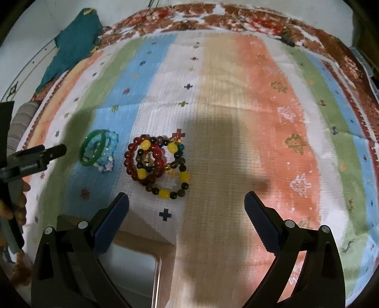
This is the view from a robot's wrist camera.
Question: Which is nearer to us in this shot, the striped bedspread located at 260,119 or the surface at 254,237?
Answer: The surface at 254,237 is closest.

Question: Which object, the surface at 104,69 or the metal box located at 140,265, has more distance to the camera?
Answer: It's the surface at 104,69.

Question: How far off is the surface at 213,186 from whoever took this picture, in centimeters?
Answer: The camera is 17.9 centimeters from the surface at 213,186.

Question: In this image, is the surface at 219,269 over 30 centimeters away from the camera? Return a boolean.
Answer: False

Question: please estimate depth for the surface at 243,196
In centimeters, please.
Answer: Somewhere near 16.8 centimeters.

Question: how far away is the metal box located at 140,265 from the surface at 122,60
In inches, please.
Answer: I get 19.8 inches.

